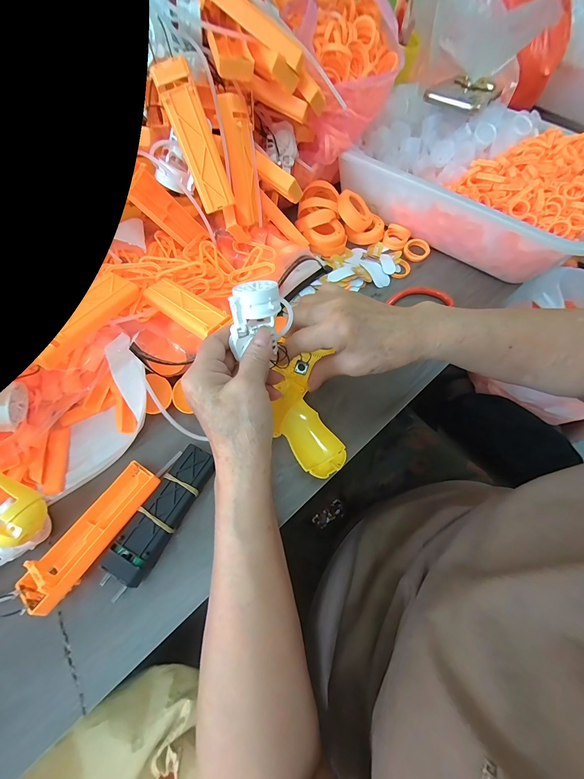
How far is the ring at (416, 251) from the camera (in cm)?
43.1
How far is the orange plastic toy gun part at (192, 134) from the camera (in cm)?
27.9
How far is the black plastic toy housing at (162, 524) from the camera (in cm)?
24.8
